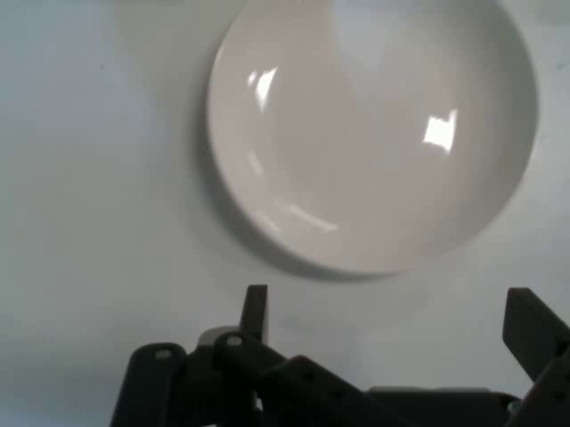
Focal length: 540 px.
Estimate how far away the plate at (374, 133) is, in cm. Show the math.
Physical size ≈ 18.7 cm
Edges: (198, 140), (533, 140)
Size in pixels = 533 − 198 = 335 px
Distance = focal length × physical size ÷ size in pixels = 540 × 18.7 ÷ 335 = 30.1 cm
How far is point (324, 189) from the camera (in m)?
0.305
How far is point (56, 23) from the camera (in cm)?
32.2
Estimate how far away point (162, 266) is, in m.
0.314
